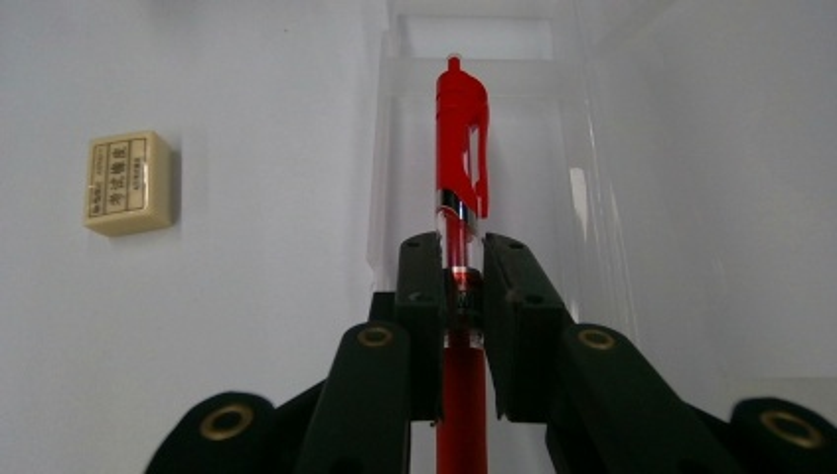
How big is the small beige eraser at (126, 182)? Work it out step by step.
Actual span ≈ 3.4 cm
Opposite edges: (125, 135), (128, 232)
Span in the image = √((128 − 125)² + (232 − 135)²) = 97 px
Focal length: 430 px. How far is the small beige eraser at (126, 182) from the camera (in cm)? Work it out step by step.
Distance from the camera = focal length × actual span ÷ span in the image = 430 × 3.4 ÷ 97 = 15.1 cm
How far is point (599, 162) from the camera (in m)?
0.159
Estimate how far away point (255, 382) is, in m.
0.133
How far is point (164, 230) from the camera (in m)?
0.150
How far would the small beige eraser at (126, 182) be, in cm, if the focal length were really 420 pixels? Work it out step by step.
Distance from the camera = focal length × actual span ÷ span in the image = 420 × 3.4 ÷ 97 = 14.7 cm
